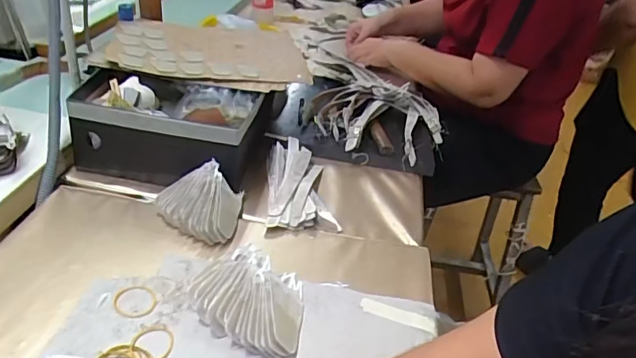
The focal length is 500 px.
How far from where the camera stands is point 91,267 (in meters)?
0.572

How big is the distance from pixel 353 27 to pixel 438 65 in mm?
321

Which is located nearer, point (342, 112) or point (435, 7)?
point (342, 112)

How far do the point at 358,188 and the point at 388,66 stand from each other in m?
0.456

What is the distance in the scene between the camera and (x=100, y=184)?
2.310 ft

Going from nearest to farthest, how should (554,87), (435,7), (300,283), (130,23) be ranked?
(300,283) → (130,23) → (554,87) → (435,7)

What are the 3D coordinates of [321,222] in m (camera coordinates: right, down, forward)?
(0.004, 0.061, 0.685)

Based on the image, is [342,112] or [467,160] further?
[467,160]

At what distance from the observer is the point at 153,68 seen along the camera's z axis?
2.440 ft

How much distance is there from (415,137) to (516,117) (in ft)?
1.147

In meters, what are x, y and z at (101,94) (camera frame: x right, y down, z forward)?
(-0.306, -0.119, 0.696)

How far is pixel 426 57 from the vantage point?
1125mm

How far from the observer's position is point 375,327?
55.6 cm

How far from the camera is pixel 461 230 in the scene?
1.801m

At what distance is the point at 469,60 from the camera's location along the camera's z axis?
104.5 centimetres

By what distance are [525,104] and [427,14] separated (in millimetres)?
396

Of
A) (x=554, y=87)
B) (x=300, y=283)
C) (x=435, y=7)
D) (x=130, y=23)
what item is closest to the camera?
(x=300, y=283)

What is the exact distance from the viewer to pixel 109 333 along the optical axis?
0.500 metres

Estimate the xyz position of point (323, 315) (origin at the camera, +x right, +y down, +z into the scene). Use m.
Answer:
(0.006, 0.155, 0.563)

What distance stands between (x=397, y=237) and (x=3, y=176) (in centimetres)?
53.2

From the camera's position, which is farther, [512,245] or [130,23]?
[512,245]

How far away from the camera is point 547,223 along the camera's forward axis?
1.994 m

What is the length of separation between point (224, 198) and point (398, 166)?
13.01 inches
